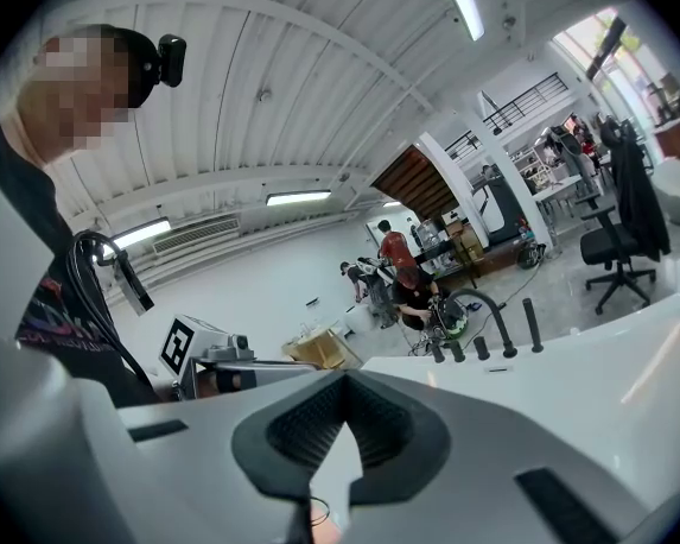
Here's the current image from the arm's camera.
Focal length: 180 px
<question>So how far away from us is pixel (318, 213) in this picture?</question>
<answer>3.72m</answer>
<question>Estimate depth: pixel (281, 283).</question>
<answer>3.19m</answer>
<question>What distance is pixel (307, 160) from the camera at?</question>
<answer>2.27m</answer>
